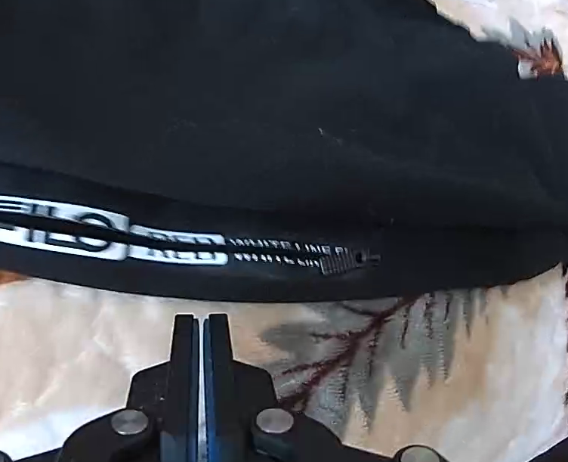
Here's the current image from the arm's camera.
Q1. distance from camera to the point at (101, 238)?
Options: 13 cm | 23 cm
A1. 13 cm

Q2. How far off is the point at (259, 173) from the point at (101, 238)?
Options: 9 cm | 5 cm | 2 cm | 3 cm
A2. 5 cm

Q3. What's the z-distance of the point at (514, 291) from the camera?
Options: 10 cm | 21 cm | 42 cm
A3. 21 cm

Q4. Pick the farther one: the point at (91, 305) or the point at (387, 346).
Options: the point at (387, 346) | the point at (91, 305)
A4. the point at (387, 346)

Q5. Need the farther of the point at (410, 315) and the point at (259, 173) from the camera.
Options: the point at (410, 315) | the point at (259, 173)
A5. the point at (410, 315)

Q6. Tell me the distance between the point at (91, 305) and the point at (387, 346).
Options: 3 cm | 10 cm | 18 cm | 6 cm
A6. 10 cm

